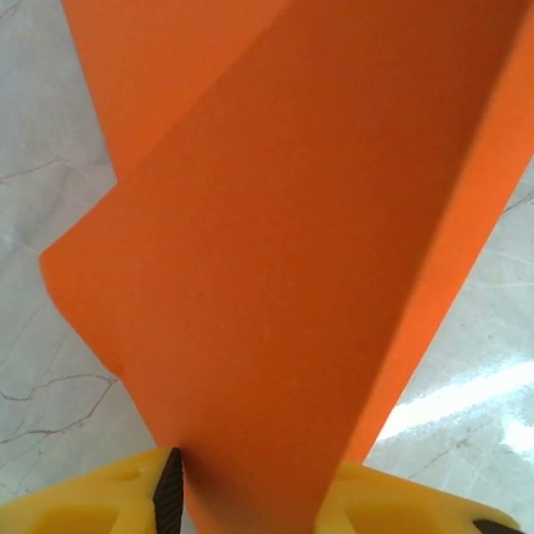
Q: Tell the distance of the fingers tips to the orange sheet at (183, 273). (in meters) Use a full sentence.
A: Measured from the fingertips, the orange sheet at (183, 273) is 0.042 m away.
